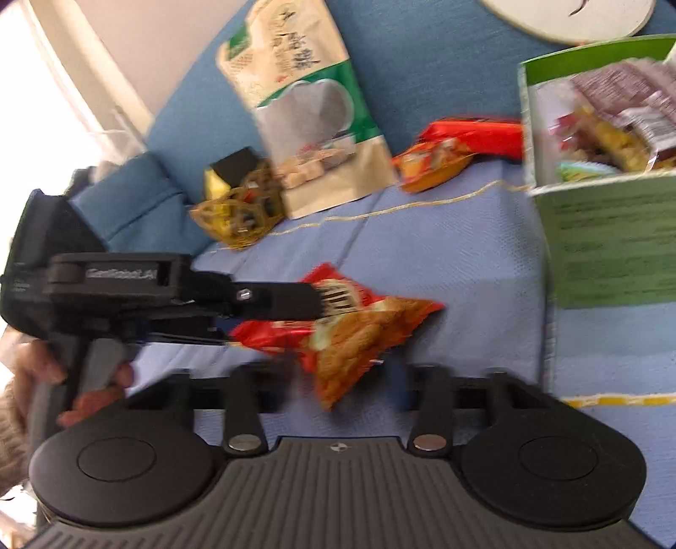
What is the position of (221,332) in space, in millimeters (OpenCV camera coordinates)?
(-81, 38, 200)

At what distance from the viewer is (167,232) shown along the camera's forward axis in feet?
1.764

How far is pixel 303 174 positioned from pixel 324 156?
0.113ft

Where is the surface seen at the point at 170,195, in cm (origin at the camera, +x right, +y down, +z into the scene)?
(-36.5, -17.2, 58.8)

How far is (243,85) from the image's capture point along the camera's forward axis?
0.334m

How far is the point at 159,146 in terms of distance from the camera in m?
0.605

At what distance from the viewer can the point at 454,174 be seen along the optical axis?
0.811 feet

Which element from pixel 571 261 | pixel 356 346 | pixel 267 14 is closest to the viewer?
pixel 571 261

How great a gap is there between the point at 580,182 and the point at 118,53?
1005 mm

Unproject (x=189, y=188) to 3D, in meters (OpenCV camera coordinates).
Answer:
(-0.330, -0.190, 0.612)

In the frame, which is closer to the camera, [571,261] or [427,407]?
[427,407]

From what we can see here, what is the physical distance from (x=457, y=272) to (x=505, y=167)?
114 mm

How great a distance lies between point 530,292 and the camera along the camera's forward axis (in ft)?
0.454

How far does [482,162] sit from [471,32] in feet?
0.446

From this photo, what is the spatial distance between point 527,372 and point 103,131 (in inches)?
42.30

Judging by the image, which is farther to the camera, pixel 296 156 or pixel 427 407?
pixel 296 156

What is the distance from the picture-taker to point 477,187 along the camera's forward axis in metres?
0.221

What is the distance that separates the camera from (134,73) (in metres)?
0.571

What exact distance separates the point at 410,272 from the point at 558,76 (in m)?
0.219

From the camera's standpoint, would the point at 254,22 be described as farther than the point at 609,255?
Yes

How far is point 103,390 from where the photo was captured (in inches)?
5.02

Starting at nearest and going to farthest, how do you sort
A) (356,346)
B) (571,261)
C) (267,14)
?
(571,261), (356,346), (267,14)

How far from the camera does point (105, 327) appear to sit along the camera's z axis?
0.432 feet
